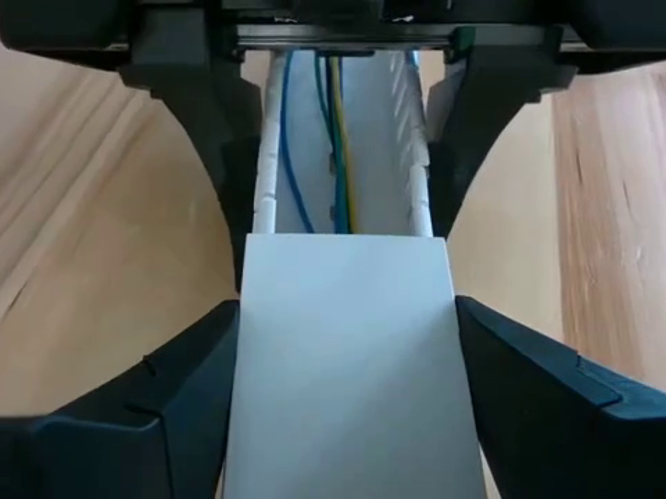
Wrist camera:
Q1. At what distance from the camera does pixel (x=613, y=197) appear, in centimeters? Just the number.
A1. 17.6

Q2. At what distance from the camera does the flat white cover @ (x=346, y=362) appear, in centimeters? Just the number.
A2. 9.1

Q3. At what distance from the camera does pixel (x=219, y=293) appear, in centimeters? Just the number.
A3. 14.4

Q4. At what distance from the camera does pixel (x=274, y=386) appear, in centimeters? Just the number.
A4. 8.8

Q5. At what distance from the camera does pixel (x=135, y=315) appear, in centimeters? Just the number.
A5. 13.8

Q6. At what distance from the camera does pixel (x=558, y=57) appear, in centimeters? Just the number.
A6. 12.5

